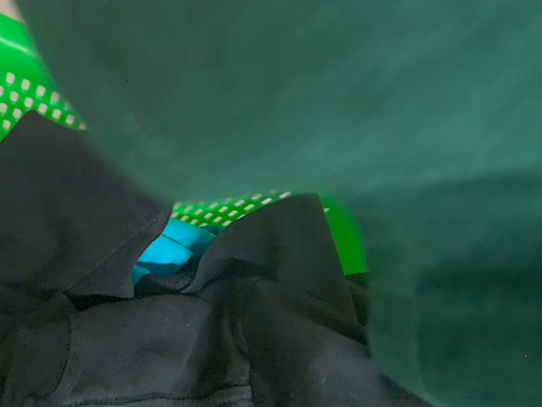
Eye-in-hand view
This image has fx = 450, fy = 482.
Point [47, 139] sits 17 centimeters from the camera.
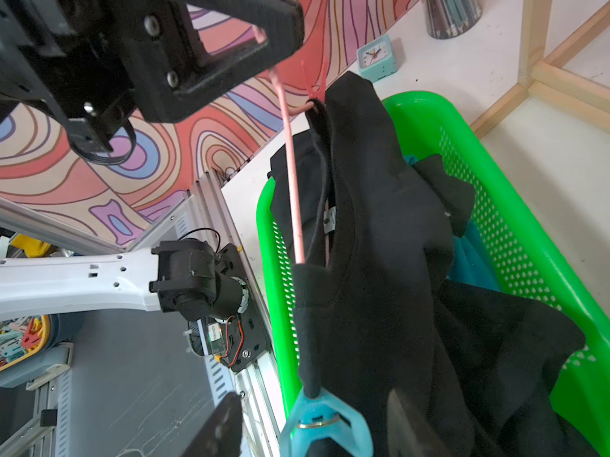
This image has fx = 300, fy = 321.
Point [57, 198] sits 58 centimeters from the camera.
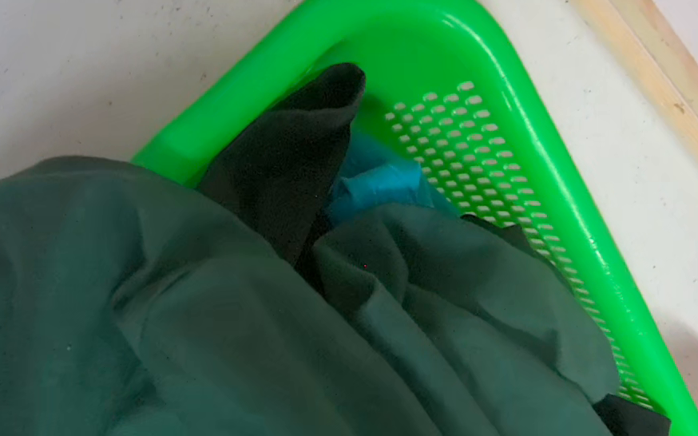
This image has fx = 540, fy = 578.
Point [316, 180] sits 24 centimeters from the camera.
